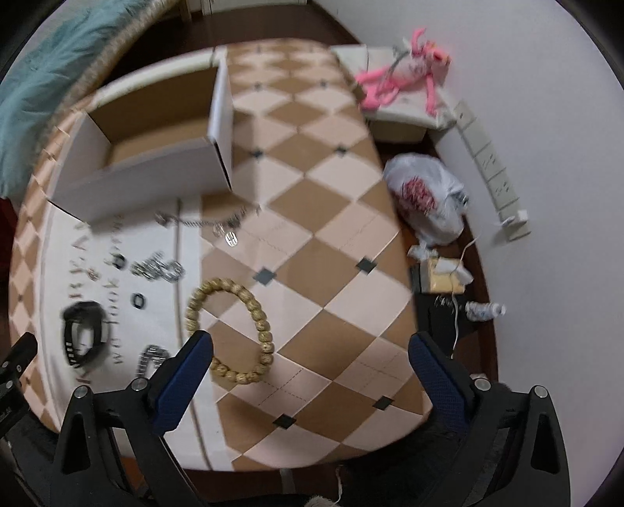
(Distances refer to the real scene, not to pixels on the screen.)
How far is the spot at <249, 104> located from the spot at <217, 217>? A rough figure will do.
6 in.
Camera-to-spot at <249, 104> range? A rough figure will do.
9 in.
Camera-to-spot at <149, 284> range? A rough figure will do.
7 in.
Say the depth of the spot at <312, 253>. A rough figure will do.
8 in.
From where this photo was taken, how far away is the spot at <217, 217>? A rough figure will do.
8 in.
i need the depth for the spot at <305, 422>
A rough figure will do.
7 in.
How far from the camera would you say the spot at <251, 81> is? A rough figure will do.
9 in.
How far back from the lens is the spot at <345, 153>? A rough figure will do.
9 in.
